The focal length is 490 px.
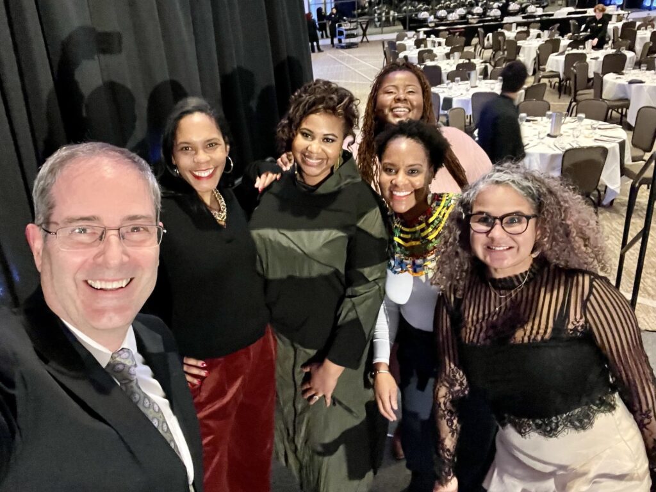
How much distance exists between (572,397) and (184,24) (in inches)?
81.0

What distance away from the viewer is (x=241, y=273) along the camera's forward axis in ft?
5.41

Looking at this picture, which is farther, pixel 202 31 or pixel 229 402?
pixel 202 31

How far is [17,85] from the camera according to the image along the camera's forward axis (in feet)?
4.83

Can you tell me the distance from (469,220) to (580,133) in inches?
161

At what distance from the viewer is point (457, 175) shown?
219cm

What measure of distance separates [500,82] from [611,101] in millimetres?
1511

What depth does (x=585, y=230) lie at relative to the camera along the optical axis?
1.42 m

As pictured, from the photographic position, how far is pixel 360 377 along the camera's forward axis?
1.86m

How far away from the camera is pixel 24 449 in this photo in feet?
2.51

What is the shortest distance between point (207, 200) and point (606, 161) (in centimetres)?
419

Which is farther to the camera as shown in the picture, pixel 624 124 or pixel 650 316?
pixel 624 124

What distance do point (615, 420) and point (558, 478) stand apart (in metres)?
0.23

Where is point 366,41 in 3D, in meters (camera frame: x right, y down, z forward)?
(1.46, -7.86, 18.84)

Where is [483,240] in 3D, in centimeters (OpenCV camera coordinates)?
(44, -2, 140)

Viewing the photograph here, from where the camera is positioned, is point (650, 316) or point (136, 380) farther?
point (650, 316)

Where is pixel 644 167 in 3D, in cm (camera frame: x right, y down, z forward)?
(159, -39, 246)

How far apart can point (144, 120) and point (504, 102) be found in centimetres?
273

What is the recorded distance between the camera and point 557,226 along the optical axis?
4.51ft

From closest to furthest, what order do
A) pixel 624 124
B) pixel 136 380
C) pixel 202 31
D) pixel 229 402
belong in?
pixel 136 380, pixel 229 402, pixel 202 31, pixel 624 124

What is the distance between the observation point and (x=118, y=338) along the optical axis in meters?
1.00

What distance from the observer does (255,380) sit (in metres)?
1.82

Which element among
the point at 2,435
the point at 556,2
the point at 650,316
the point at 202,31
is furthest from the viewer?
the point at 556,2
